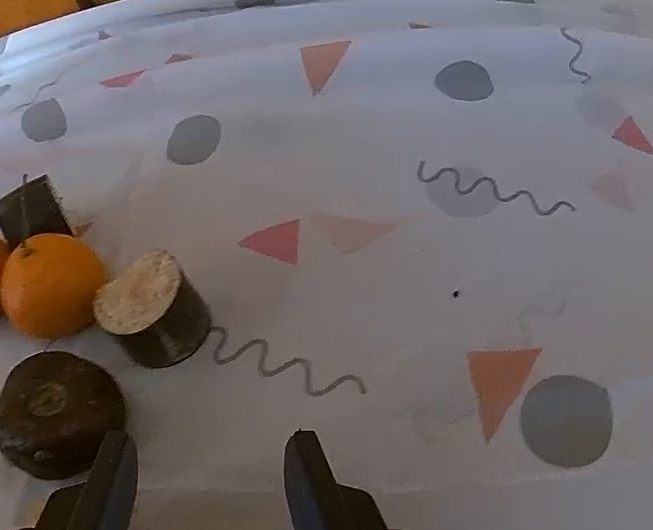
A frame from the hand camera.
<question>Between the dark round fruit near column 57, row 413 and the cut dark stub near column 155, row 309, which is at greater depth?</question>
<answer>the cut dark stub</answer>
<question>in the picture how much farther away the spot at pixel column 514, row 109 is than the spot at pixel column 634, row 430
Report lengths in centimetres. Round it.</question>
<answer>10 cm</answer>
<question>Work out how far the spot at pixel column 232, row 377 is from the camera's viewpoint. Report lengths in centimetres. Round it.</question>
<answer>16 cm</answer>
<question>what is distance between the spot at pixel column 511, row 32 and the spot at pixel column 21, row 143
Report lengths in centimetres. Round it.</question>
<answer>28 cm</answer>
